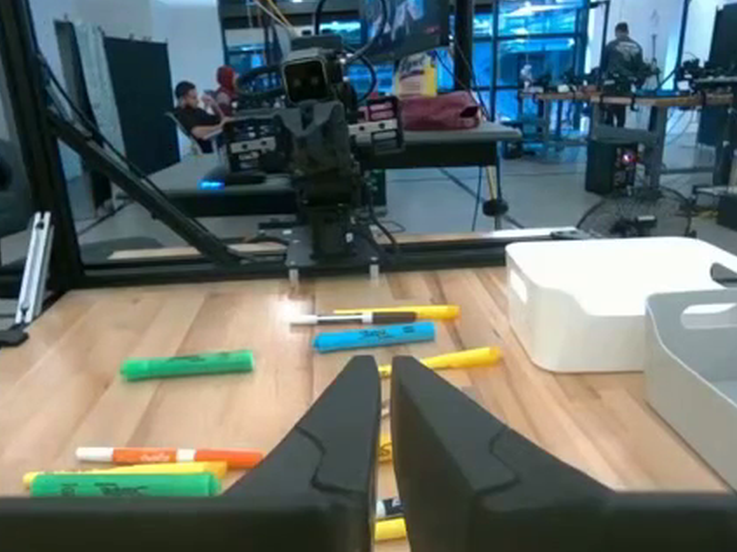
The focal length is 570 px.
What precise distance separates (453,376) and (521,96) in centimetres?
495.8

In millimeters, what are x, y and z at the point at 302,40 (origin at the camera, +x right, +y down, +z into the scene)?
(-75, -262, 628)

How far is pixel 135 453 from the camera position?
382 millimetres

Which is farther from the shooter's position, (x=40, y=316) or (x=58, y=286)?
(x=58, y=286)

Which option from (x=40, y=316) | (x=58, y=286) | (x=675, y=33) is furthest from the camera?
(x=675, y=33)

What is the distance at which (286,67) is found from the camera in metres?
0.563

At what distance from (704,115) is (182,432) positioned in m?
5.123

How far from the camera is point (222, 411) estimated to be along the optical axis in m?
0.447

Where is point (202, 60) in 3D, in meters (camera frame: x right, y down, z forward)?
(-1.434, -1.865, 4.804)

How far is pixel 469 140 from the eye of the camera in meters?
1.052

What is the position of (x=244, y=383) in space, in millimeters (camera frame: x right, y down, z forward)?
(-109, 95, 489)

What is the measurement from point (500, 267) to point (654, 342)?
354 mm

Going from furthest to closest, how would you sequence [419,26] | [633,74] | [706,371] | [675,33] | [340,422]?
[675,33]
[633,74]
[419,26]
[706,371]
[340,422]

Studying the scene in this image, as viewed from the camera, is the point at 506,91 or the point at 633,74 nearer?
the point at 633,74

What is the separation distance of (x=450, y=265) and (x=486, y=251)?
6.3 cm

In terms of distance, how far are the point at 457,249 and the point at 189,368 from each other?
0.454 metres

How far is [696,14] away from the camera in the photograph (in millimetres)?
4597

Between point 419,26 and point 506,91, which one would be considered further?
point 506,91

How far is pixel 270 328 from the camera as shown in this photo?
604 mm

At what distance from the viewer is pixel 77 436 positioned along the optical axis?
41.5cm

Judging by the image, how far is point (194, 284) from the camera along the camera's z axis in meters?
0.743

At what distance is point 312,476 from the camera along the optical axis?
0.199 feet

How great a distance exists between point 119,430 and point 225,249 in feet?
1.180
